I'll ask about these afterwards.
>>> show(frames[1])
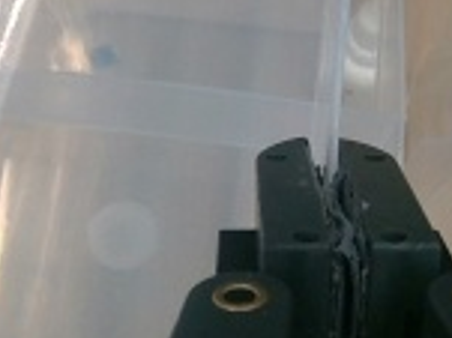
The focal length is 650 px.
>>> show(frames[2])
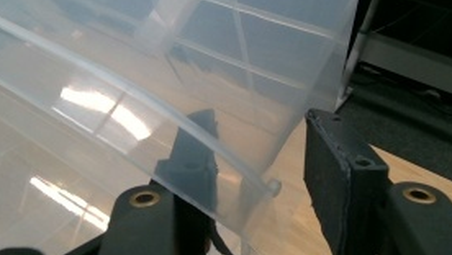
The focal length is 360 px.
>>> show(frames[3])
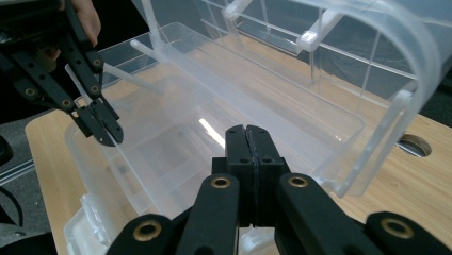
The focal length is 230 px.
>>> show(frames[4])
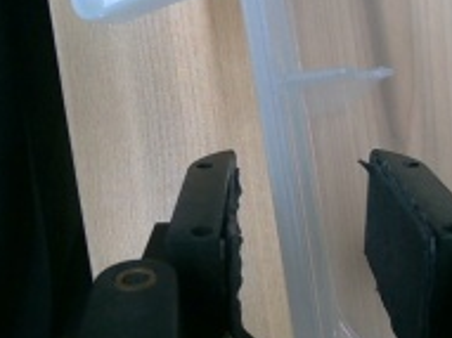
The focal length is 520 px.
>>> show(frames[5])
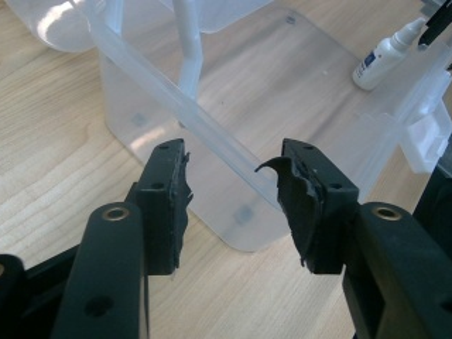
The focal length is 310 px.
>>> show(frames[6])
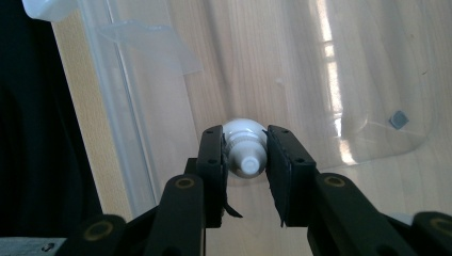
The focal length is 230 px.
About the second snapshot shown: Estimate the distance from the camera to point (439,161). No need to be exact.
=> The z-distance from the camera to point (439,161) is 152 cm.
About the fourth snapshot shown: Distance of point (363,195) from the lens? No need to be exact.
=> Point (363,195) is at a depth of 18 cm.
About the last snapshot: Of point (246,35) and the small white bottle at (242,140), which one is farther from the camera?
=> Of the pair the small white bottle at (242,140) and point (246,35), the one farther out is point (246,35).
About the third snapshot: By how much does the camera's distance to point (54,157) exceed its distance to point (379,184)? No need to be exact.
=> The offset in depth of point (54,157) relative to point (379,184) is 8 cm.
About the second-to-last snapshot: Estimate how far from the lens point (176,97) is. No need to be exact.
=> The distance between the lens and point (176,97) is 15 cm.
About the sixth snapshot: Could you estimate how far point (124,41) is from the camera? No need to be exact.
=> The distance from the camera to point (124,41) is 17 cm.
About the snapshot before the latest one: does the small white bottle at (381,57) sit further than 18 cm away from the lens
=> Yes.
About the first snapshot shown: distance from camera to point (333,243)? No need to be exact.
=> Measured from the camera, point (333,243) is 9 cm away.
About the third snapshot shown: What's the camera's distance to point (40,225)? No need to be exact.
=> The camera sees point (40,225) at a depth of 100 cm.
